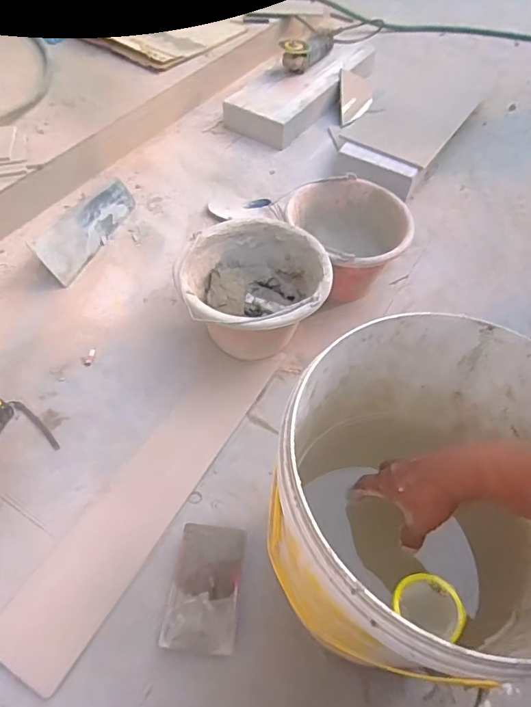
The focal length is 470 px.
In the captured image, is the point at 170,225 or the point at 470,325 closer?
the point at 470,325

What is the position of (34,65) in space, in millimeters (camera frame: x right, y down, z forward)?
(-613, -765, 1258)

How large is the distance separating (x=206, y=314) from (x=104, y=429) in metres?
0.269

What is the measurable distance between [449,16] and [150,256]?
5.380 feet

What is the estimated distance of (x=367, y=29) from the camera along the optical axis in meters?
1.565

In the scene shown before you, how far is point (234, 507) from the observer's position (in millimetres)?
709

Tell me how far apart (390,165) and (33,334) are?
848 mm

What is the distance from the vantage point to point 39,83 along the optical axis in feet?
3.989

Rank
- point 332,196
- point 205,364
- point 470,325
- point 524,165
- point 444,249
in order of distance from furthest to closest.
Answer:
point 524,165, point 444,249, point 332,196, point 205,364, point 470,325

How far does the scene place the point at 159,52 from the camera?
1273mm

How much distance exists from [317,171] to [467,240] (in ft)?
1.338

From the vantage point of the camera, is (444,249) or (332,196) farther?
(444,249)

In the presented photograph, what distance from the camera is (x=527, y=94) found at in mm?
1417

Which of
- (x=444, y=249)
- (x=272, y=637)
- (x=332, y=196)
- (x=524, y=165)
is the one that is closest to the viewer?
(x=272, y=637)

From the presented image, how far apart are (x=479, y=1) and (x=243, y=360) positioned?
1.899m

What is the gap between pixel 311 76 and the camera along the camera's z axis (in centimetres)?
132.8

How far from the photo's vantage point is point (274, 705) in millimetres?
593

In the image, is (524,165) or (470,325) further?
(524,165)

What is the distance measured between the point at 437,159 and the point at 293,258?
24.55 inches

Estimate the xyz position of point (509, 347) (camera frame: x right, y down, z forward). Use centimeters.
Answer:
(24.5, -0.7, 47.7)

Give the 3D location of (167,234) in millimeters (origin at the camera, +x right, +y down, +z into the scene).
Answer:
(-217, -264, 1053)

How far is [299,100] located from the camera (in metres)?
1.248

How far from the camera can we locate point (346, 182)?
941mm
